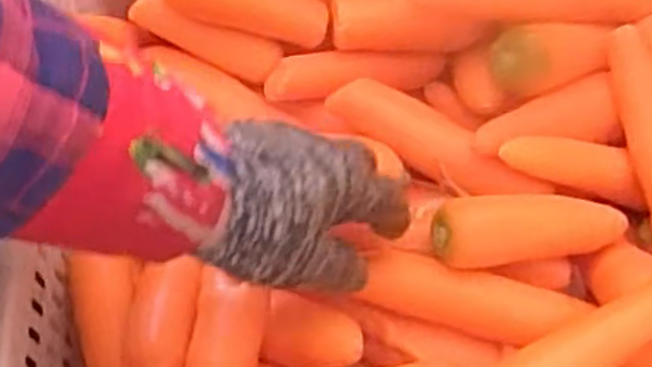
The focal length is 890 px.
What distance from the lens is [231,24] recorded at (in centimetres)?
56.3

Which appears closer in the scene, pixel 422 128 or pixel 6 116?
pixel 6 116

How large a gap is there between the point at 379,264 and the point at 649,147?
17.7 cm

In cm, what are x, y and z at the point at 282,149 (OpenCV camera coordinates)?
(-2.0, -1.6, 40.5)

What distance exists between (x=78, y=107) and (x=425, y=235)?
257mm

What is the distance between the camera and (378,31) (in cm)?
57.6

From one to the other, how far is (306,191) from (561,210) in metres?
0.179

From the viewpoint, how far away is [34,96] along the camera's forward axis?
289mm

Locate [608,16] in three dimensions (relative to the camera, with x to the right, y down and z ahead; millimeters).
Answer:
(175, -105, 587)

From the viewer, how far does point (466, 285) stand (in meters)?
0.488

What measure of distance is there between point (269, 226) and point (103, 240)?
0.235 feet

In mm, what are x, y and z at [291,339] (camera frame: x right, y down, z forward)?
(-19, 85, 487)

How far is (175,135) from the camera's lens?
34.0 centimetres

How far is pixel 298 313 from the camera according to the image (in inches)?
19.42

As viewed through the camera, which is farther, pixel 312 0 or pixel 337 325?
pixel 312 0

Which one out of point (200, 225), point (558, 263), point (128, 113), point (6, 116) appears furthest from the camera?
point (558, 263)

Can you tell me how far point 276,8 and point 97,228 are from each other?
0.264 m

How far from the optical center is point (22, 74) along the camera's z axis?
284 mm

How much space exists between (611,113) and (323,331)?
23.0 cm

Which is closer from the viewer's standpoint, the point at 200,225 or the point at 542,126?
the point at 200,225

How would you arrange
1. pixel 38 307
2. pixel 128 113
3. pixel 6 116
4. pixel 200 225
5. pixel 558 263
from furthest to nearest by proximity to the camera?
1. pixel 558 263
2. pixel 38 307
3. pixel 200 225
4. pixel 128 113
5. pixel 6 116

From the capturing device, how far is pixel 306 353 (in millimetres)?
484

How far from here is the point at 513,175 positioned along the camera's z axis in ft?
1.720
